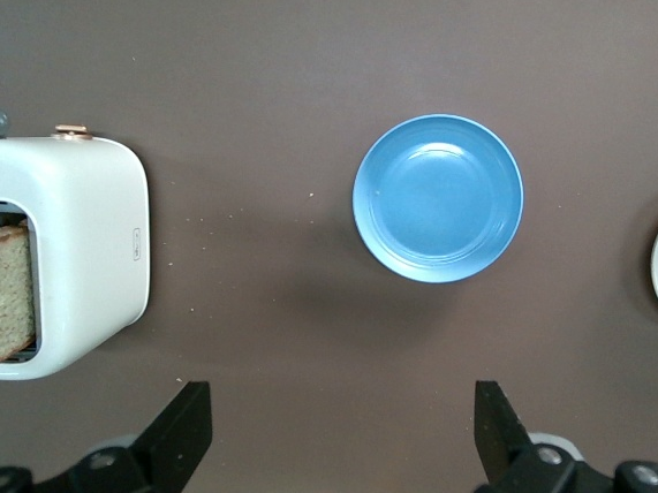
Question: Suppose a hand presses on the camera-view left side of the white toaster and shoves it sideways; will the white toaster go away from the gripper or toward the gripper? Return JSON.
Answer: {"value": "toward the gripper"}

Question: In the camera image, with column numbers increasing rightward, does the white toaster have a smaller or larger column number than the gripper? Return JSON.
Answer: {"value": "smaller"}

